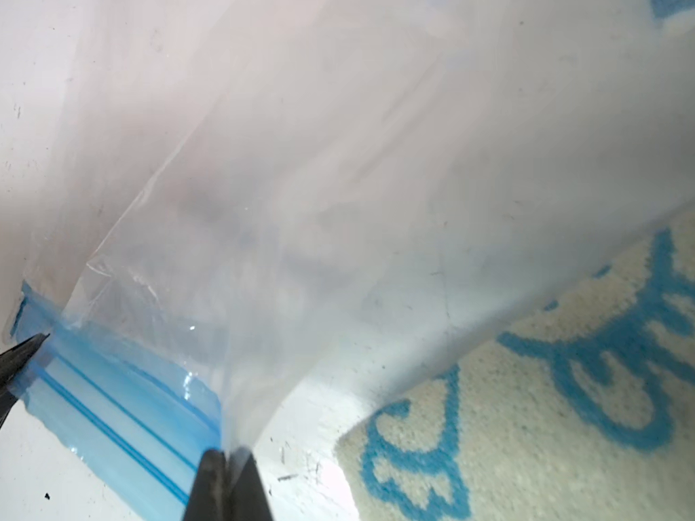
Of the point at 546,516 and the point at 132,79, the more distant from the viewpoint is the point at 132,79.
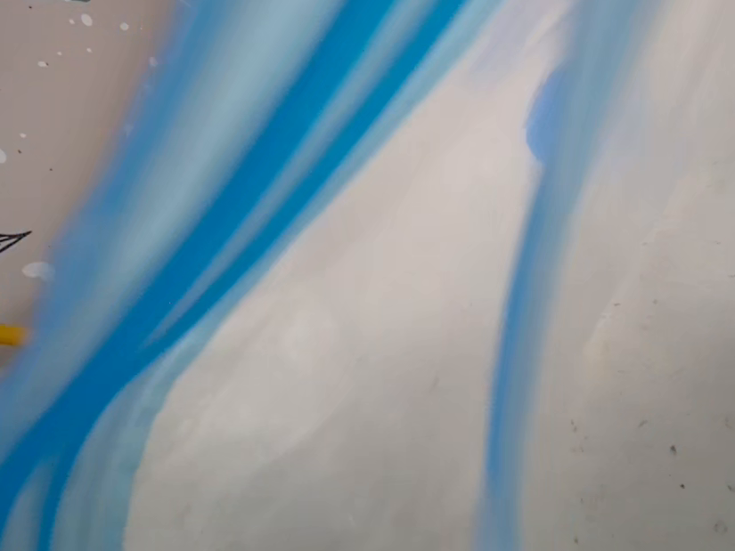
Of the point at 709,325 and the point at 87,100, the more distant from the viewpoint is the point at 87,100.
